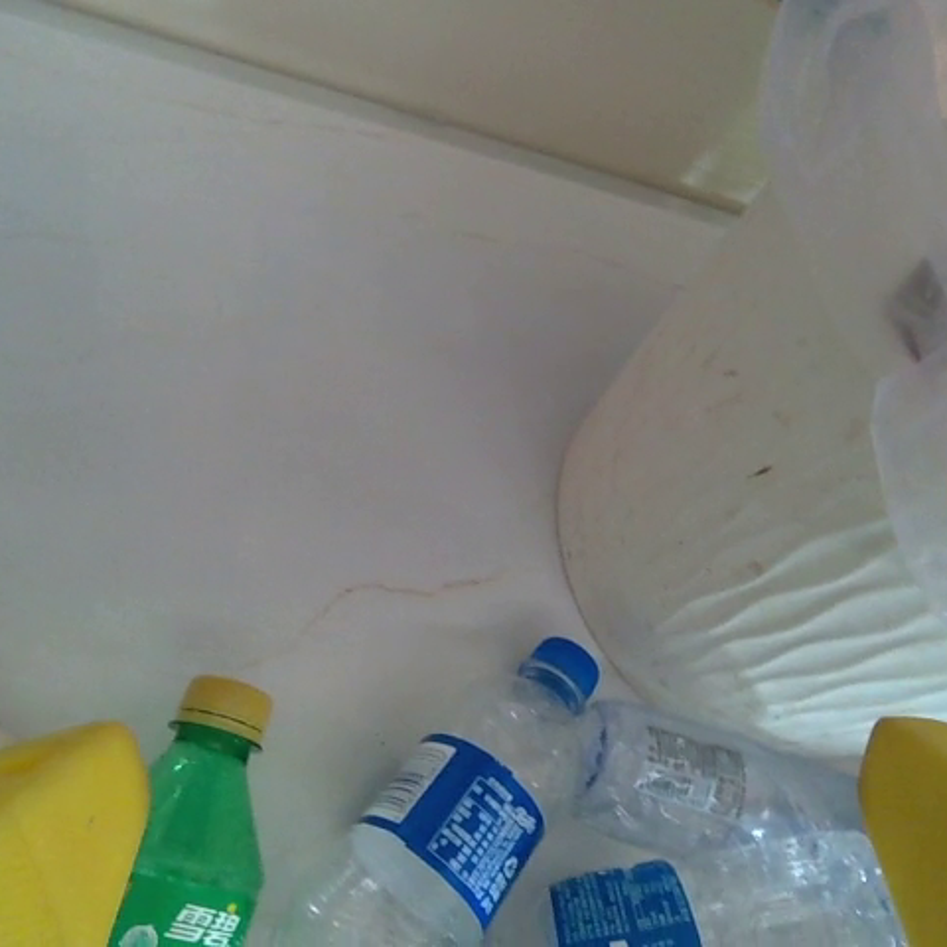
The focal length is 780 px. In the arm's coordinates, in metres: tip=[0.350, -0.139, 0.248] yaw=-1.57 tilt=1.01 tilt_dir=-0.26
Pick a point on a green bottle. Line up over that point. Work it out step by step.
Green bottle: pixel (196, 882)
Where the gripper would land: (261, 856)
Offset right in the picture ≈ -0.025 m
Offset up in the picture ≈ -0.009 m
Picture right, in the arm's axes = (cos(yaw), sin(yaw)) = (cos(-1.57), sin(-1.57)) = (0.001, -1.000)
Picture up, in the arm's axes = (-sin(yaw), cos(yaw)) = (1.000, 0.001)
Move = offset right · picture right + offset up · picture up = -0.025 · (0.001, -1.000) + (-0.009) · (1.000, 0.001) = (-0.009, 0.025) m
New position = tip + move = (0.350, -0.139) + (-0.009, 0.025) = (0.341, -0.114) m
Distance to move = √((-0.009)² + 0.025²) = 0.027 m
Lined up before moving (within 0.02 m)? 0.027 ≥ 0.02, so no
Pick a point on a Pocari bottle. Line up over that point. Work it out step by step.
Pocari bottle: pixel (423, 873)
Where the gripper would land: (261, 856)
Offset right in the picture ≈ 0.041 m
Offset up in the picture ≈ -0.006 m
Picture right, in the arm's axes = (cos(yaw), sin(yaw)) = (cos(-1.57), sin(-1.57)) = (0.001, -1.000)
Picture up, in the arm's axes = (-sin(yaw), cos(yaw)) = (1.000, 0.001)
Move = offset right · picture right + offset up · picture up = 0.041 · (0.001, -1.000) + (-0.006) · (1.000, 0.001) = (-0.006, -0.041) m
New position = tip + move = (0.350, -0.139) + (-0.006, -0.041) = (0.344, -0.180) m
Distance to move = √((-0.006)² + (-0.041)²) = 0.041 m
Lined up before moving (within 0.02 m)? 0.041 ≥ 0.02, so no
